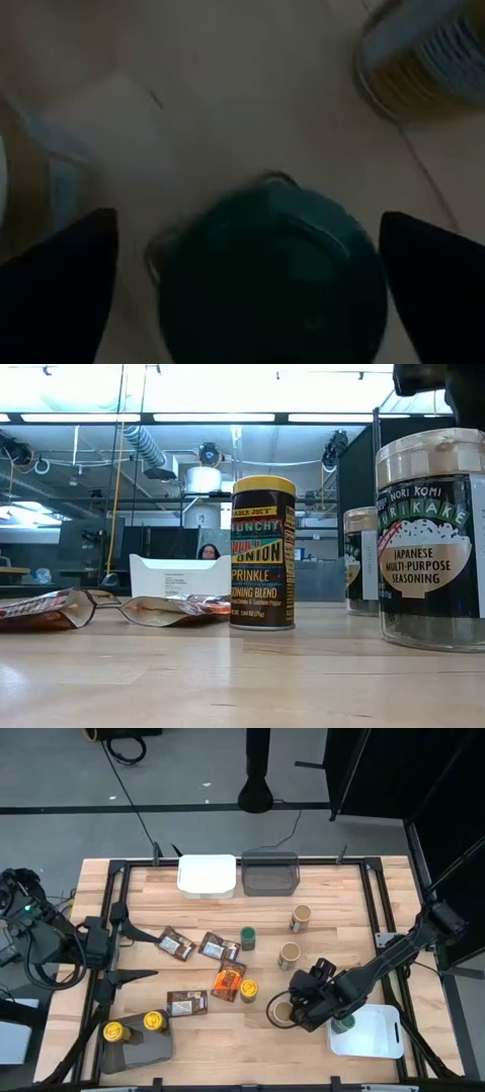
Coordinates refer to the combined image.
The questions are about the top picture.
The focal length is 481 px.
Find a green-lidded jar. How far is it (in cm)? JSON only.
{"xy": [269, 293], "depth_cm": 8.9}
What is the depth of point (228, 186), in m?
0.20
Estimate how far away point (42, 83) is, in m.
0.20
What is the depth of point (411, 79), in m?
0.17
